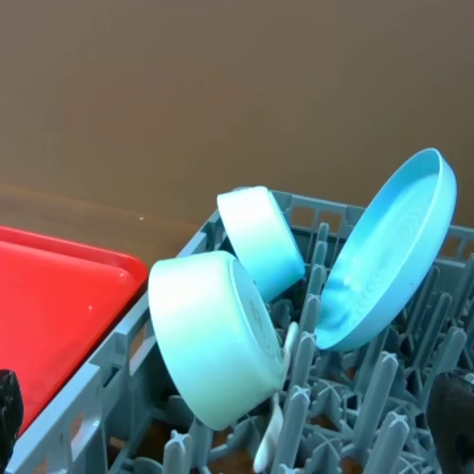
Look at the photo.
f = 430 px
Moving straight along its axis, the tool tip reaches the level of the pale blue plate near 400,215 after 11.6in.
The lateral move that lines the hand up with the pale blue plate near 400,215 is 6.3in to the right.
